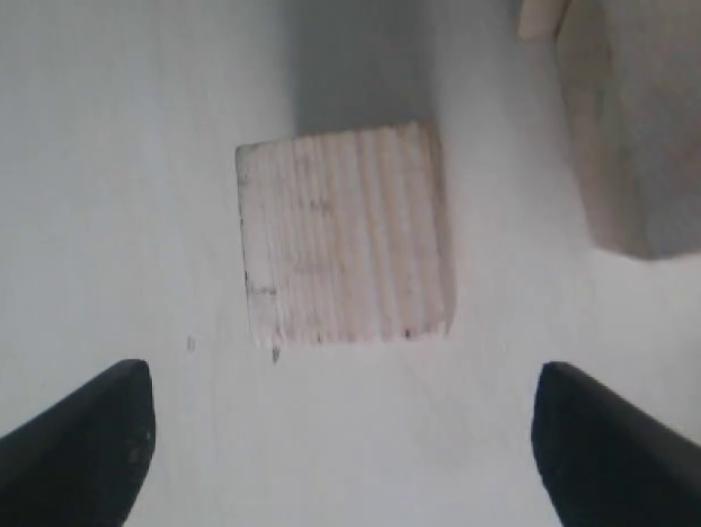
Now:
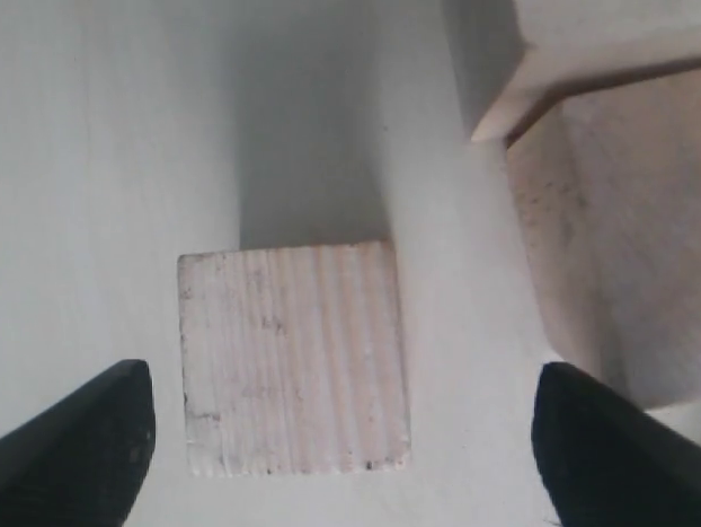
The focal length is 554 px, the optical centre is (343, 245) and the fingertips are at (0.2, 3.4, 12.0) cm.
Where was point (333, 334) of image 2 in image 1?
[373, 213]
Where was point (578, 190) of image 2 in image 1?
[607, 41]
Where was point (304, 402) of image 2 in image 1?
[349, 276]
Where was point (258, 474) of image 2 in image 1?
[310, 342]
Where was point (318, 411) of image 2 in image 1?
[362, 284]
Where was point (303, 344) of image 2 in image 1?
[347, 224]
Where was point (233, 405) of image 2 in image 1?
[287, 281]
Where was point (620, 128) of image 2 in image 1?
out of view
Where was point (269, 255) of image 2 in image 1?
[315, 141]
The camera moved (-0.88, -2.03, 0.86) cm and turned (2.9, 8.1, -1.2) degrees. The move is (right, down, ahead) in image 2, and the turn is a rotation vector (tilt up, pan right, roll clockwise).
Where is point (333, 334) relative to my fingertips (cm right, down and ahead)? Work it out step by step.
In image 1: (373, 213)
Lens distortion: small
Without the rotation = (373, 213) rotated by (-2.9, -8.1, 1.2) degrees = (295, 241)
Shift in y = 241 - 334 = -93 px
Pixels from centre = 241 - 245 = -4 px
Depth = (focal length * move down - pixels from centre * move ahead) / shift = (554 * (-2.03) - (-4) * 0.86) / (-93) = (-1124.62 - (-3.44)) / (-93) = -1121.18 / (-93) = 12.1 cm
Right of the camera = (x - centre x) * depth / focal length = (333 - 343) * 12.1 / 554 = -0.2 cm
Down from the camera = (y - centre y) * depth / focal length = (334 - 245) * 12.1 / 554 = 1.9 cm
From the fingertips = (right, down, depth) - fingertips = (-0.2, 1.9, 12.1) - (0.2, 3.4, 12.0) = (-0.4, -1.5, 0.1) cm
Between the fingers? maybe
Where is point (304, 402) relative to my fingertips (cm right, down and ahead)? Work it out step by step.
In image 1: (349, 276)
Lens distortion: small
Without the rotation = (349, 276) rotated by (-2.9, -8.1, 1.2) degrees = (269, 304)
Shift in y = 304 - 402 = -98 px
Pixels from centre = 304 - 245 = 59 px
Depth = (focal length * move down - pixels from centre * move ahead) / shift = (554 * (-2.03) - 59 * 0.86) / (-98) = (-1124.62 - 50.74) / (-98) = -1175.36 / (-98) = 12.0 cm
Right of the camera = (x - centre x) * depth / focal length = (304 - 343) * 12.0 / 554 = -0.8 cm
Down from the camera = (y - centre y) * depth / focal length = (402 - 245) * 12.0 / 554 = 3.4 cm
From the fingertips = (right, down, depth) - fingertips = (-0.8, 3.4, 12.0) - (0.2, 3.4, 12.0) = (-1.0, 0.0, 0.0) cm
Between the fingers? yes
